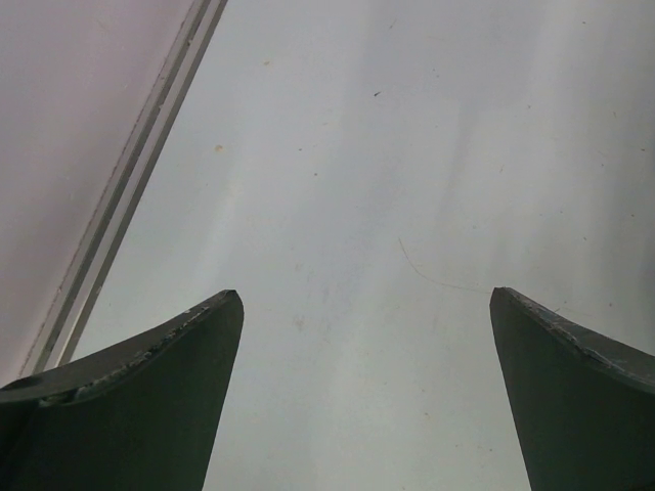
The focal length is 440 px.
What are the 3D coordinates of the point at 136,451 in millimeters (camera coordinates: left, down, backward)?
(36, 39, -87)

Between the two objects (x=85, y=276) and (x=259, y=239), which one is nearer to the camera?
(x=259, y=239)

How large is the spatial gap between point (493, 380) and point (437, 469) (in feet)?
0.26

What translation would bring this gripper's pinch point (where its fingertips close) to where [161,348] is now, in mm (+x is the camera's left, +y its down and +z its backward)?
(48, 3, 51)

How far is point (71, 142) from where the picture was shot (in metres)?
0.41

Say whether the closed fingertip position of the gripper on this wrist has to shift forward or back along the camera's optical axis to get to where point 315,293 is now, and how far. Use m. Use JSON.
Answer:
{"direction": "forward", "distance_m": 0.215}

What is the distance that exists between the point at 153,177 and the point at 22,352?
19.7cm

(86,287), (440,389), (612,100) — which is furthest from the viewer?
(86,287)

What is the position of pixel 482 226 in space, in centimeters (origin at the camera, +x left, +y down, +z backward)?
(-13.0, -1.6, -35.9)

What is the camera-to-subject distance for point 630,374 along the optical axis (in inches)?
2.82

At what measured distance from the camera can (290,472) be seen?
33.5cm

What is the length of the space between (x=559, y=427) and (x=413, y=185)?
0.978 feet

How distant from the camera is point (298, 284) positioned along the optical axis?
368 mm

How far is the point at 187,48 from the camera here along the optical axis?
0.47 m

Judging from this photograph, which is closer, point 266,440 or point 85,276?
point 266,440

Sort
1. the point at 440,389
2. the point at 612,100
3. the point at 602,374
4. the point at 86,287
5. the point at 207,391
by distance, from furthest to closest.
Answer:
1. the point at 86,287
2. the point at 612,100
3. the point at 440,389
4. the point at 207,391
5. the point at 602,374

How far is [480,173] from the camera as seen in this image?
0.37 m

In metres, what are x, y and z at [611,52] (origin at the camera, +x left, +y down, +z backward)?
(-0.263, -0.179, -0.382)

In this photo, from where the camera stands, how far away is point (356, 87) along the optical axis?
1.325 feet

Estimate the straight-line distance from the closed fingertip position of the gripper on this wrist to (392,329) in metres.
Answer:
0.21

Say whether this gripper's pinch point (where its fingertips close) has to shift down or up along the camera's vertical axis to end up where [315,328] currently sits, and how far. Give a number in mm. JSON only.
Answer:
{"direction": "down", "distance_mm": 48}

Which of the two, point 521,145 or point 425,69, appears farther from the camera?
point 425,69

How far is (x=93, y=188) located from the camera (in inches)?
17.55

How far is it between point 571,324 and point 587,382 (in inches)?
1.02

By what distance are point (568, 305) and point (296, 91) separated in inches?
11.86

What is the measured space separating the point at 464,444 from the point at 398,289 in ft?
0.42

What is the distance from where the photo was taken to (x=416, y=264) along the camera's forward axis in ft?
1.18
